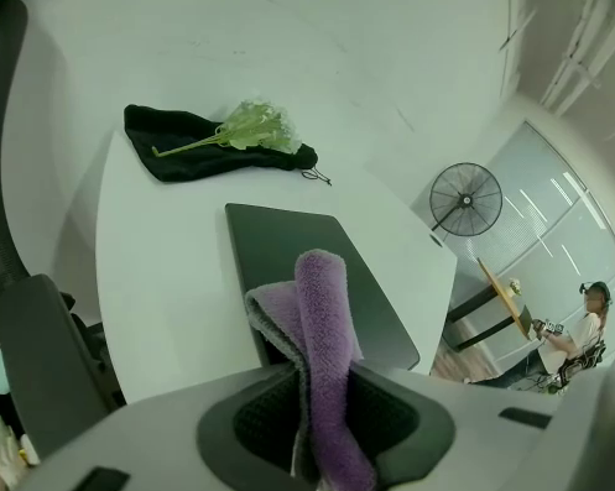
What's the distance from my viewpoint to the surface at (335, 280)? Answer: around 92 mm
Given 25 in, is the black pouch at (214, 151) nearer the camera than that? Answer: yes
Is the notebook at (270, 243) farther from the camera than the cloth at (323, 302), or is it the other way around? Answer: the notebook
